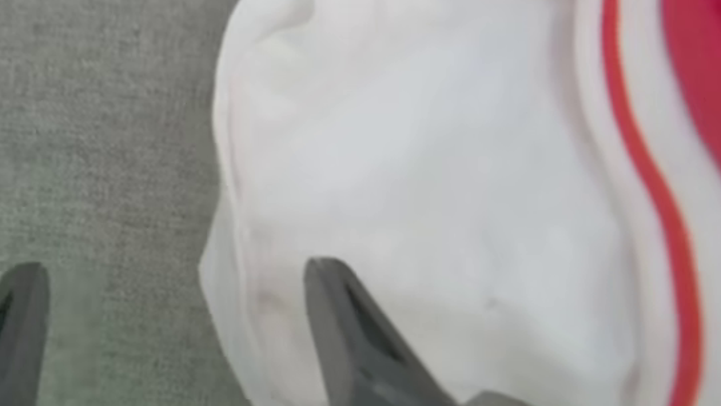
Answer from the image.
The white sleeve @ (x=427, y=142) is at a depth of 125 mm.
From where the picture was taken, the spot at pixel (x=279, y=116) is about 118 mm away.
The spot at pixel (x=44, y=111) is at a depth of 117 mm.
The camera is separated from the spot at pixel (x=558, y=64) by 132 mm.
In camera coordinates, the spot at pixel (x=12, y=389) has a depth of 73 mm.
